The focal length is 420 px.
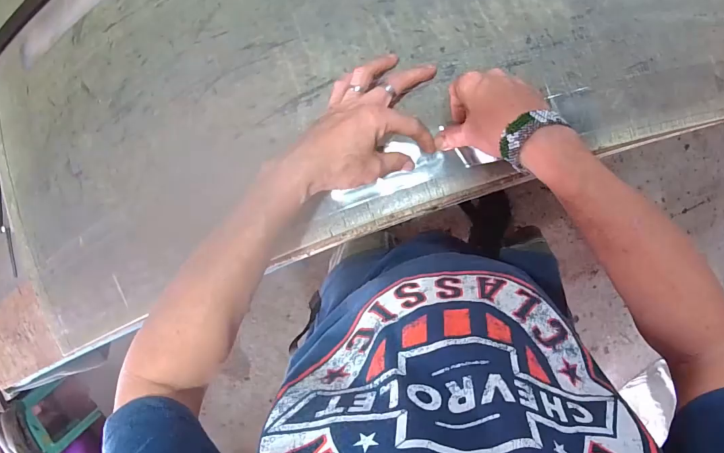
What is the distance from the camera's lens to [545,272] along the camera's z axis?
1.629ft

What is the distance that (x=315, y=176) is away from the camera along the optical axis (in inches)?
14.15

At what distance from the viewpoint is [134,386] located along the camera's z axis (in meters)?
0.273

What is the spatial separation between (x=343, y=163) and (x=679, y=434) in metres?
0.349

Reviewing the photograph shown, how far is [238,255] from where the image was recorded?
329mm

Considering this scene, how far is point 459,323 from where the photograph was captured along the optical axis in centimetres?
26.6

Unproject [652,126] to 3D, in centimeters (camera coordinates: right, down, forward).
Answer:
(33.9, -13.4, 39.7)

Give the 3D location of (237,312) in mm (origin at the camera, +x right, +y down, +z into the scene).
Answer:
(-107, 71, 340)

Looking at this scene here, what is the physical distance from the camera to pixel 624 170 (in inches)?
45.47

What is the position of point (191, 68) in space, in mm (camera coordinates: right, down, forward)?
(-207, -199, 454)

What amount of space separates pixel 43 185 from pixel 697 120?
2.989 feet

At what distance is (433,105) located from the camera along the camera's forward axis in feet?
1.403

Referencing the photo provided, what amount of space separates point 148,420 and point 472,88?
1.225 ft

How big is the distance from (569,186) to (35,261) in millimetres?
733

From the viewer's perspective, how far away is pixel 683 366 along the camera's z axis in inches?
9.26

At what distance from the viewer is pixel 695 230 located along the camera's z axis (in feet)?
3.705
